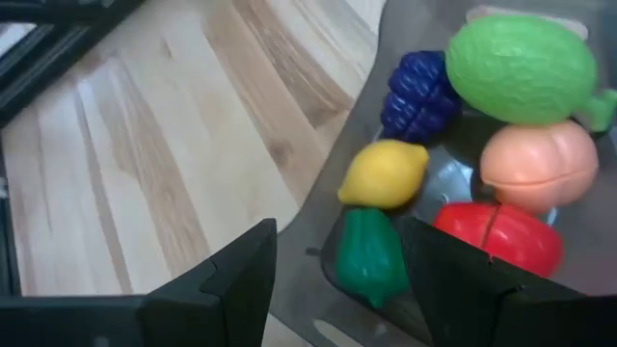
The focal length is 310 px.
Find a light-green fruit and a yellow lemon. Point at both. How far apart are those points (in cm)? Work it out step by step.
Light-green fruit: at (522, 66), depth ~ 14.6 cm
Yellow lemon: at (384, 173), depth ~ 19.0 cm
Difference in the image plane ~ 7.5 cm
Depth difference = 19.0 - 14.6 = 4.4 cm
Total distance = sqrt(difference in the image plane**2 + depth difference**2) = sqrt(7.5**2 + 4.4**2) = 8.7 cm
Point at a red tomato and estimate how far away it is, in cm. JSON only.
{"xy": [496, 236], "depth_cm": 15.2}
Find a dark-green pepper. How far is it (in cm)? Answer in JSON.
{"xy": [366, 255], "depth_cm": 17.7}
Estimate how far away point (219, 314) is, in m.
0.056
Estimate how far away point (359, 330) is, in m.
0.179
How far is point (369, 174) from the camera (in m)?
0.193
